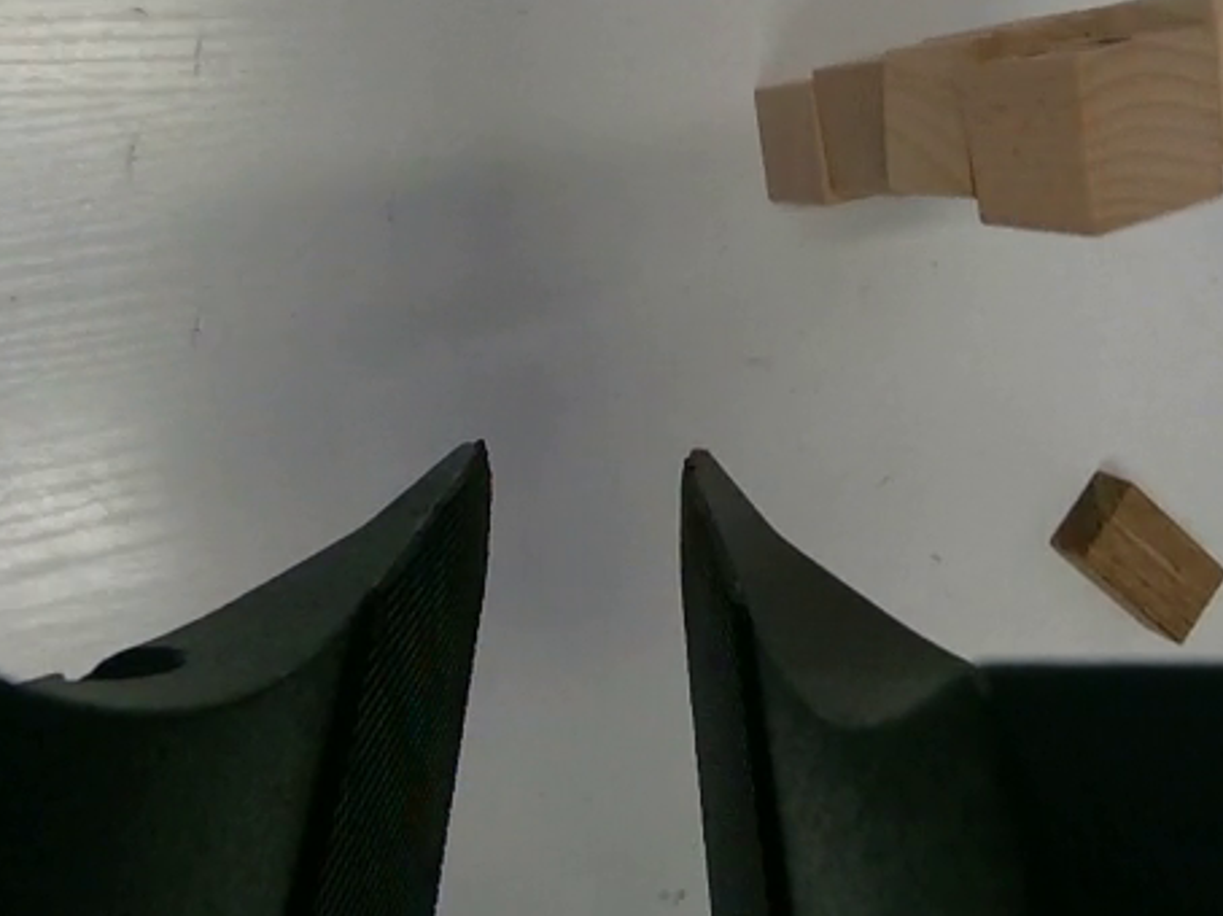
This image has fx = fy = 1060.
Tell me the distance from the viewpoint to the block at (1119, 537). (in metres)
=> It's roughly 0.327 m from the lens.
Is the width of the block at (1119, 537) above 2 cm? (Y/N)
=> Y
